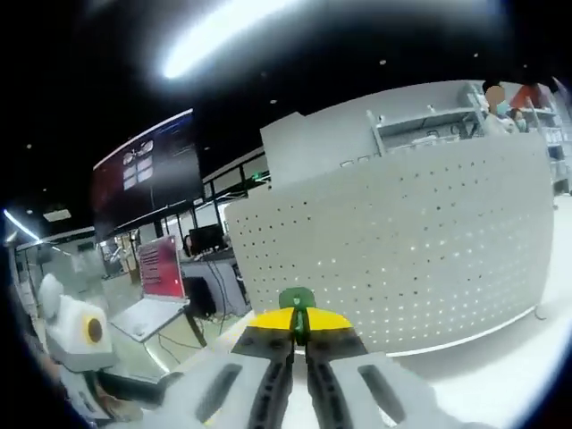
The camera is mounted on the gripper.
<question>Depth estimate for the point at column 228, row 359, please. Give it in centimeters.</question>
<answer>5.0</answer>
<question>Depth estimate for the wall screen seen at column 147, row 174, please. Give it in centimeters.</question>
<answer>49.0</answer>
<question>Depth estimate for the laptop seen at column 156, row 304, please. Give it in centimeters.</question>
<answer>52.5</answer>
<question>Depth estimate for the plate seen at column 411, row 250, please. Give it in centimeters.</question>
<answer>24.5</answer>
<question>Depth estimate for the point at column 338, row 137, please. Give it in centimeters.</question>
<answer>258.6</answer>
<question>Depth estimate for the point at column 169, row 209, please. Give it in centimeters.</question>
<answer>50.5</answer>
